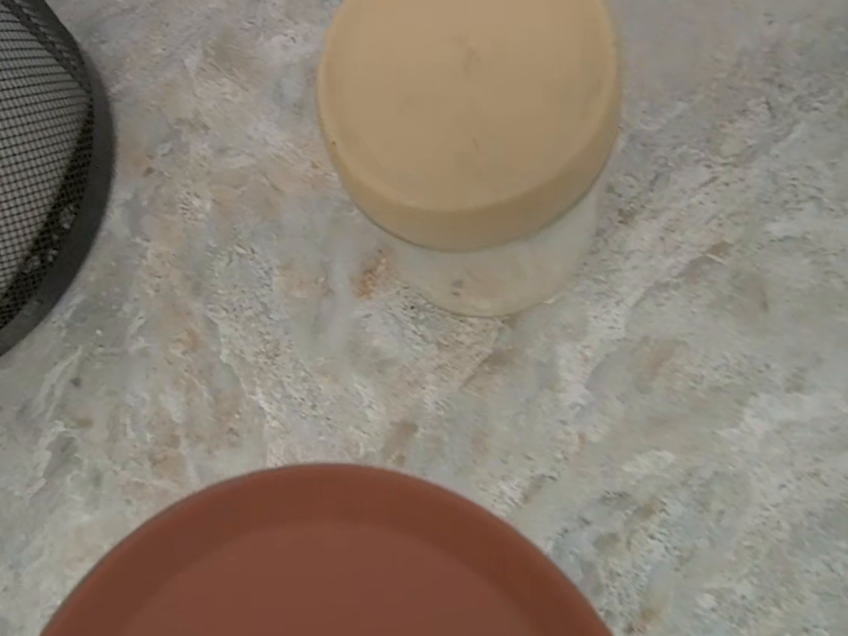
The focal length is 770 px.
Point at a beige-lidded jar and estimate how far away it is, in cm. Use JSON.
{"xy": [469, 58], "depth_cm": 20.6}
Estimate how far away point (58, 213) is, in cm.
35.1
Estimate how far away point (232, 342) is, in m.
0.323
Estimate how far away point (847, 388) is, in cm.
26.3
